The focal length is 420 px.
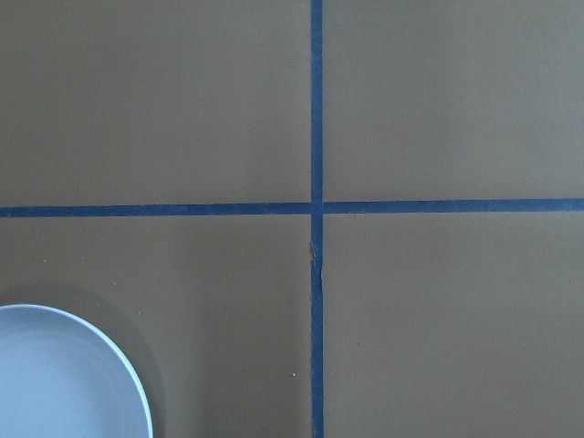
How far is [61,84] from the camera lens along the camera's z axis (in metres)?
0.40

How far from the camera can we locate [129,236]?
0.38 m

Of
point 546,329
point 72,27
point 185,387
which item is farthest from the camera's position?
point 72,27

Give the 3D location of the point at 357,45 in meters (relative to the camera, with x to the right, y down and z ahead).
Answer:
(0.056, -0.150, 0.367)

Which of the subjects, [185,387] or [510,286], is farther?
[185,387]

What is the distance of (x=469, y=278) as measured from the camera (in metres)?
0.35

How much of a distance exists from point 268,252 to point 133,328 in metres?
0.14

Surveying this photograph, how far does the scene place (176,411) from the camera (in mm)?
372

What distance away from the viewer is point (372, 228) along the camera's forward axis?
360 millimetres

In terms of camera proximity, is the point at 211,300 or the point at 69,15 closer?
the point at 211,300

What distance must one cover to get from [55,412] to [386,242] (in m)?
0.33

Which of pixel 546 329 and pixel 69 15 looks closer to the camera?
pixel 546 329

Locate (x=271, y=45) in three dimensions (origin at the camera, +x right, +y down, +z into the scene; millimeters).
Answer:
(-19, -154, 375)

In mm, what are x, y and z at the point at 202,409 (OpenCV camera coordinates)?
(-80, 168, 370)

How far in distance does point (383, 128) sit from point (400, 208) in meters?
0.07

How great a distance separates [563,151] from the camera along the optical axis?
1.135ft

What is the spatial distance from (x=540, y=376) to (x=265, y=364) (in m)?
0.23

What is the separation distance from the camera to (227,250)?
372 mm

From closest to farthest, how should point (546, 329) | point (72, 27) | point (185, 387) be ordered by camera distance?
point (546, 329)
point (185, 387)
point (72, 27)

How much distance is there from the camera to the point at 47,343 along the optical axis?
378 mm

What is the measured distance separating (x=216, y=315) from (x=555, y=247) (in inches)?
11.39

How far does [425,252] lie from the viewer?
354mm

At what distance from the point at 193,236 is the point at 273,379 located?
14.2 cm
